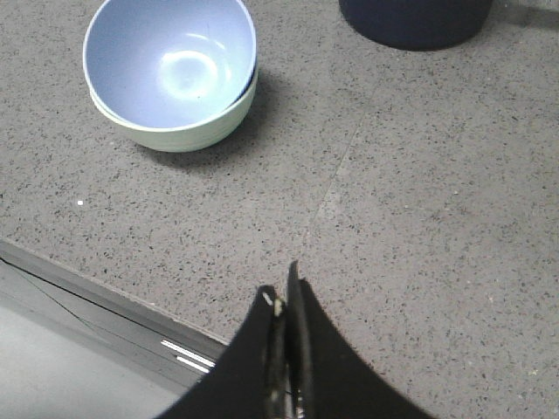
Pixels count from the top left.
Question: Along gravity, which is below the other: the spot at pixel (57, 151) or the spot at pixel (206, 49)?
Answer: The spot at pixel (57, 151)

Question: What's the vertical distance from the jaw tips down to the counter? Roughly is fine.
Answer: Approx. 17 centimetres

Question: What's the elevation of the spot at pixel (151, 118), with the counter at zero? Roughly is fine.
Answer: Approx. 3 centimetres

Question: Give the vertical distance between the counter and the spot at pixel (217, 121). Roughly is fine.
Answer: Approx. 5 centimetres

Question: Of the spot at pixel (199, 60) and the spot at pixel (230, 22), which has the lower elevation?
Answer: The spot at pixel (199, 60)

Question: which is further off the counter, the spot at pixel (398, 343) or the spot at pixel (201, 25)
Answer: The spot at pixel (201, 25)

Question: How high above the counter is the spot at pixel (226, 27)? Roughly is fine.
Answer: Approx. 6 centimetres

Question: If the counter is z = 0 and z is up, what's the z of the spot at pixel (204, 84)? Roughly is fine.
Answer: Approx. 3 centimetres

